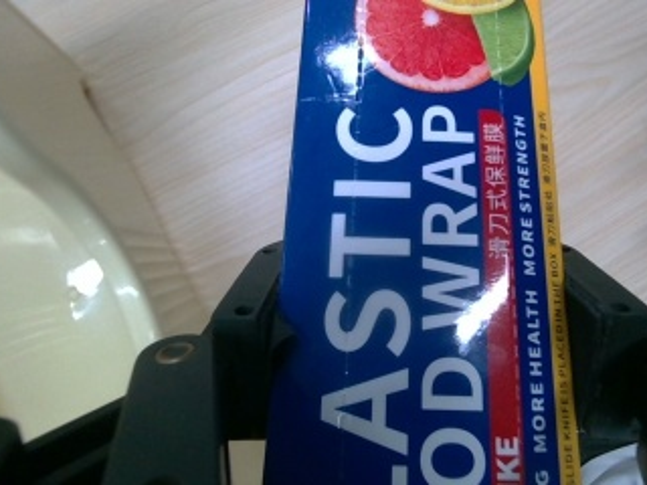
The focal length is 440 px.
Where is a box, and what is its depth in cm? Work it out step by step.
Position in the image: (417, 243)
Edge pixels: (284, 242), (561, 242)
Apparent span = 561 - 284 = 277 px
Physical span ≈ 5.4 cm
Depth = focal length · physical span / apparent span = 440 · 5.4 / 277 = 8.6 cm
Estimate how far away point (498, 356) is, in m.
0.080
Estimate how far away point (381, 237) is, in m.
0.085
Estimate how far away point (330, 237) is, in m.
0.085
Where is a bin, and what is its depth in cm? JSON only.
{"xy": [21, 263], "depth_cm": 28.6}
